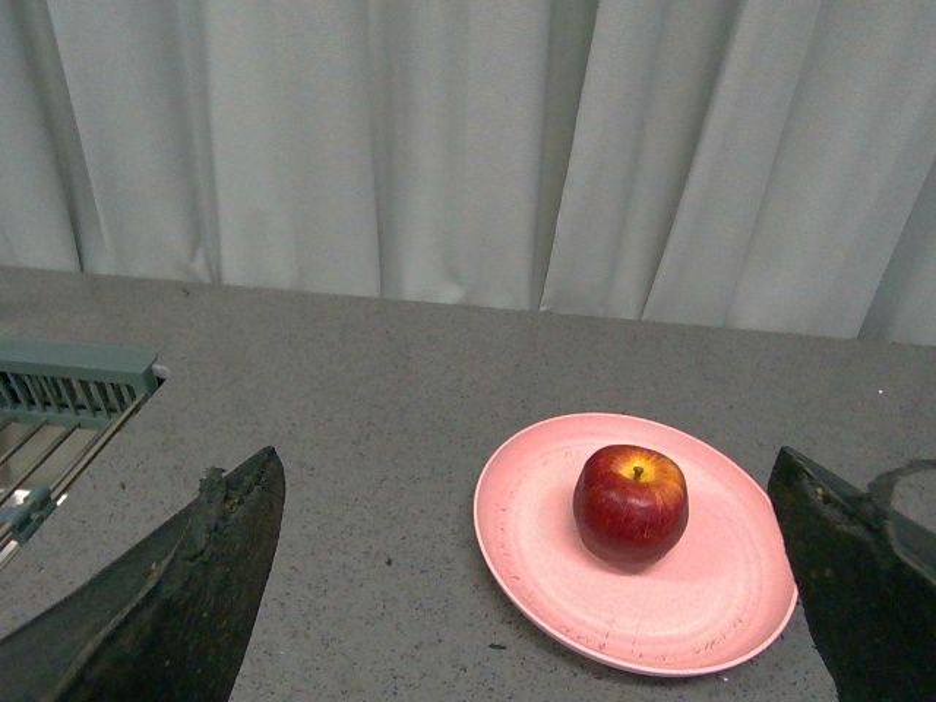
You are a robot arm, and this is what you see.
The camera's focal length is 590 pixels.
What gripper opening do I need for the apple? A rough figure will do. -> 7 centimeters.
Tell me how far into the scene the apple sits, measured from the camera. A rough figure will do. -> 37 centimeters.
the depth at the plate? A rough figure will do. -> 39 centimeters.
